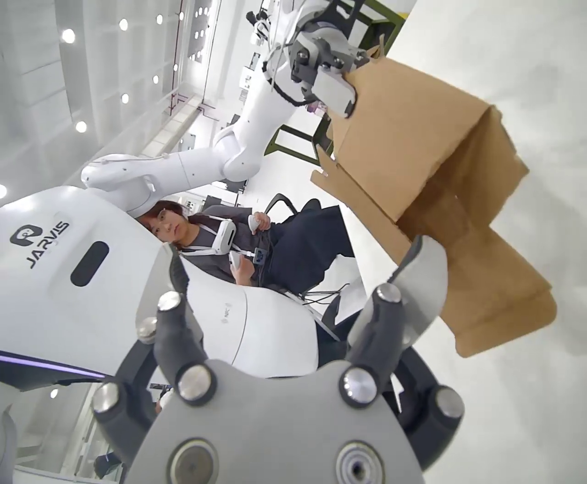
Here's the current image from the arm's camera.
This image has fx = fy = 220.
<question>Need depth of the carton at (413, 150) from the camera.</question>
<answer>123 millimetres</answer>
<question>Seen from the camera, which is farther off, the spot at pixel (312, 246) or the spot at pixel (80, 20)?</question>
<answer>The spot at pixel (80, 20)</answer>
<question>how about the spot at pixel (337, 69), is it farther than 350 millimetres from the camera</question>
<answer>No</answer>
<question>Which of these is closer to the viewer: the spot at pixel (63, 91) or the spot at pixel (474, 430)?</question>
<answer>The spot at pixel (474, 430)</answer>
